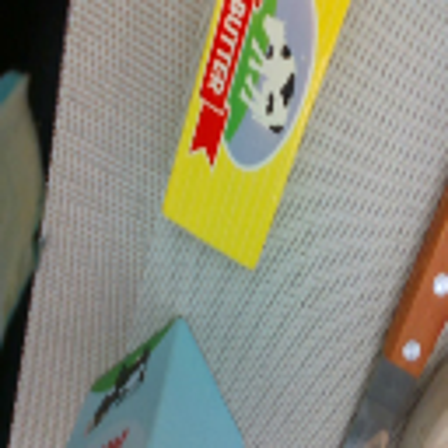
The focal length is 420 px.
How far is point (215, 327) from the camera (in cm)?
17.3
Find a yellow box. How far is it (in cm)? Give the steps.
Position in the image: (264, 64)
Edge pixels: (194, 97), (300, 135)
Apparent size = sqrt((300 - 194)^2 + (135 - 97)^2) = 113 px
Physical size: about 3.5 cm
Depth = focal length * physical size / apparent size = 420 * 3.5 / 113 = 13.0 cm
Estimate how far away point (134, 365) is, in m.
0.17
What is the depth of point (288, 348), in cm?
18.0
